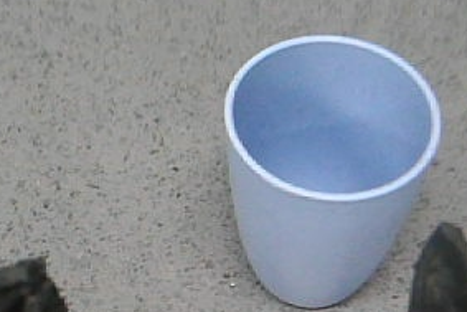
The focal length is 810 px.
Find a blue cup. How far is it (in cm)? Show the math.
Pixel: (335, 126)
Opposite edges: (326, 36), (348, 295)
Size in pixels = sqrt((348 - 326)^2 + (295 - 36)^2) = 260 px
Actual size: about 11.0 cm
Depth = focal length * actual size / size in pixels = 810 * 11.0 / 260 = 34.3 cm
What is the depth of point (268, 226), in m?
0.30
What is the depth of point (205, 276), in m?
0.37
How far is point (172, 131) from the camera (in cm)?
42.3
